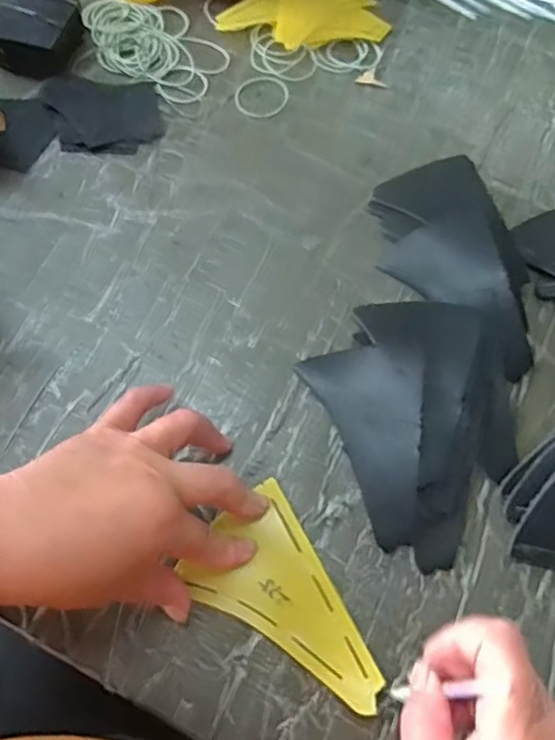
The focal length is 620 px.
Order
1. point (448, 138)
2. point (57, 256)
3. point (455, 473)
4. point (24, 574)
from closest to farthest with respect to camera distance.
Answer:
1. point (24, 574)
2. point (455, 473)
3. point (57, 256)
4. point (448, 138)

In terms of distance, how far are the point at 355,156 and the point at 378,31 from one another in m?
0.137

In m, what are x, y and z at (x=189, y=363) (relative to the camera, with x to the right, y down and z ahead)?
(-0.060, -0.006, 0.422)

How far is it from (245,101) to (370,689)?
16.64 inches

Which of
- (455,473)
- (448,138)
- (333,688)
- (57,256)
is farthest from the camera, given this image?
(448,138)

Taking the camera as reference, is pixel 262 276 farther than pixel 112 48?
No

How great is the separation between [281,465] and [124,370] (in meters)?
0.121

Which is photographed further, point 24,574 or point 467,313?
point 467,313

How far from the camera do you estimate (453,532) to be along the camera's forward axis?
389mm

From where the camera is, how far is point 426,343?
41.7 centimetres

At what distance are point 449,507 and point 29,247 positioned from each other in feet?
1.104

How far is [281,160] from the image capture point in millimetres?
479

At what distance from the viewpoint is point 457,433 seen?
1.332 feet

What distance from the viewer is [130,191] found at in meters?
0.465

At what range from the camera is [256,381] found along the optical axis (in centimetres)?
41.9

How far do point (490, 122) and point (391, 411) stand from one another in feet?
0.884

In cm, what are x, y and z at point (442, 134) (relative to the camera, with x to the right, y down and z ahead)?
(13.5, -19.3, 49.5)

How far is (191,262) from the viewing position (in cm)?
44.5

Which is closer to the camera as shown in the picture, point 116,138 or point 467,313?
point 467,313

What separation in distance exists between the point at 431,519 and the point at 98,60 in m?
0.443

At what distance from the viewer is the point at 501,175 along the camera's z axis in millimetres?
484

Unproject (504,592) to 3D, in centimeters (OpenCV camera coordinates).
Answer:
(12.9, 12.5, 38.3)

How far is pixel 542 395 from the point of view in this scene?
1.396ft
